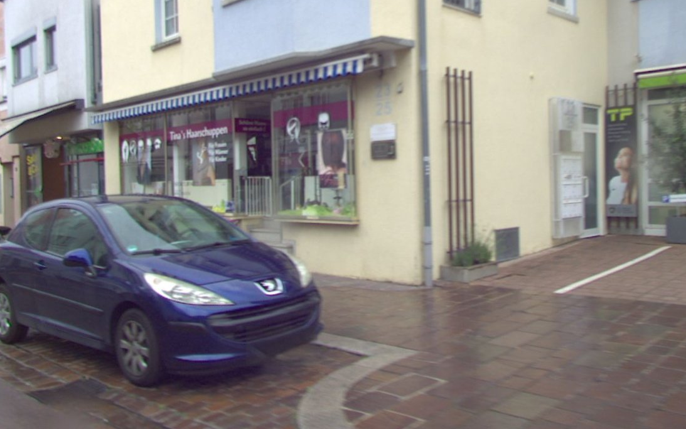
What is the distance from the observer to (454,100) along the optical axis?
879 centimetres

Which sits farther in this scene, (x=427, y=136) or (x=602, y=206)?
(x=602, y=206)

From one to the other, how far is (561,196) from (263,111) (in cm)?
628

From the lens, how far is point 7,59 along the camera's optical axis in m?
22.0

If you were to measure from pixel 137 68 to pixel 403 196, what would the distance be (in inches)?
323

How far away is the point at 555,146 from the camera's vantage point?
11.0 metres

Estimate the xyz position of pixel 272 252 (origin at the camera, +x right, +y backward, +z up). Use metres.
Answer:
(-0.63, -5.65, -0.34)

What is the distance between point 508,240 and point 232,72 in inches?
197

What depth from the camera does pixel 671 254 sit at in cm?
985

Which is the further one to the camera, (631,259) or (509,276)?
(631,259)

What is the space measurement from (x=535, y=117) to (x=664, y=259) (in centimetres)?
296

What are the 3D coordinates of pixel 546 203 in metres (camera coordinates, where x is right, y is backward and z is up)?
(3.53, -10.87, 0.18)

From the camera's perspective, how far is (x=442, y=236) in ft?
29.0

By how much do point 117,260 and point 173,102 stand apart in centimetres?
731

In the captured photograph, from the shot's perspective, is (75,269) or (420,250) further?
(420,250)

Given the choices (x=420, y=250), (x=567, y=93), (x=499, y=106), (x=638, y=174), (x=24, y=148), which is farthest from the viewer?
(x=24, y=148)

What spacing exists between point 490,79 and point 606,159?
14.1ft

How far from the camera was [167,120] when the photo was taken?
13.7m

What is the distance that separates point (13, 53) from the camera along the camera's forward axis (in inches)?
785

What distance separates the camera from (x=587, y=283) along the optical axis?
8.15m

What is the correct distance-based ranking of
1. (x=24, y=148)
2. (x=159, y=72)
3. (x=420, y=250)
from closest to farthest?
(x=420, y=250) → (x=159, y=72) → (x=24, y=148)

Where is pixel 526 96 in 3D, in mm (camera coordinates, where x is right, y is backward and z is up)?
(3068, -10426, 1925)

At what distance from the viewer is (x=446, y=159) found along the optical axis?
885cm
